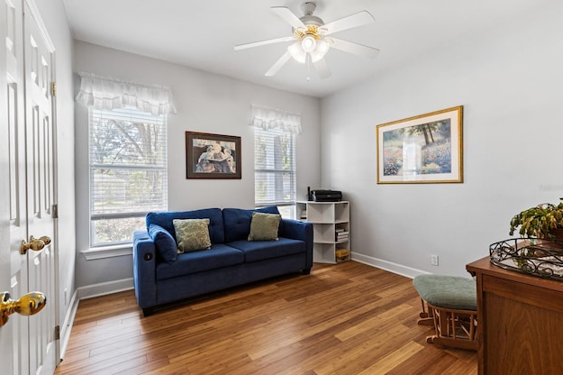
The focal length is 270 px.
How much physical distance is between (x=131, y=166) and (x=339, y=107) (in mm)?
3139

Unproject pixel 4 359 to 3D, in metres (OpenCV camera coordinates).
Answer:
(-0.69, 0.43, 0.68)

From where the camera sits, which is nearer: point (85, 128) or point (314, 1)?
point (314, 1)

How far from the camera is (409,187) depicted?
3.43 m

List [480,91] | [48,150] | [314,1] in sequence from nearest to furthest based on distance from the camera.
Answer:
[48,150] → [314,1] → [480,91]

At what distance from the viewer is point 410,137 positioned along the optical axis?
3.39 m

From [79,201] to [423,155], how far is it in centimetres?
390

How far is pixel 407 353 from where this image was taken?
1914 mm

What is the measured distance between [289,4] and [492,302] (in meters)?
2.46

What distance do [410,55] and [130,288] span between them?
168 inches

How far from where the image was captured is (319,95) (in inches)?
181

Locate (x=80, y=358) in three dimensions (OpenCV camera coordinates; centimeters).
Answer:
(-140, 119, 190)

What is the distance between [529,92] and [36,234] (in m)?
3.79

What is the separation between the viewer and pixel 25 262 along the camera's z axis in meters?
1.23

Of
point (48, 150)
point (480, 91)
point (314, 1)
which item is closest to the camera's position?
point (48, 150)

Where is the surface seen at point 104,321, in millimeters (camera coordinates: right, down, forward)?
(-1564, 1181, 2405)

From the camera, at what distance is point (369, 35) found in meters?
2.78

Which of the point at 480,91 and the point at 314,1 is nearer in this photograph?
the point at 314,1

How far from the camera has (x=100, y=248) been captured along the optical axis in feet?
9.76

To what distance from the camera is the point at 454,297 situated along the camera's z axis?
196cm

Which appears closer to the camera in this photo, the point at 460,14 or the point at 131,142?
the point at 460,14

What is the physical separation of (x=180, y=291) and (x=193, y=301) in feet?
0.70

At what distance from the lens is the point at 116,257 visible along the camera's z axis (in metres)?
3.05
